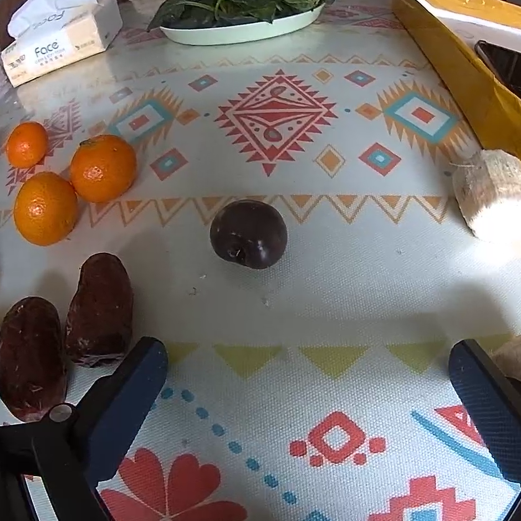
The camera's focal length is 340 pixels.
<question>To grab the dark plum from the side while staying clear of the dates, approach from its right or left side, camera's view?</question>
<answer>Right.</answer>
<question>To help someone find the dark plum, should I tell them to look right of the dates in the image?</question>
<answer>Yes.</answer>
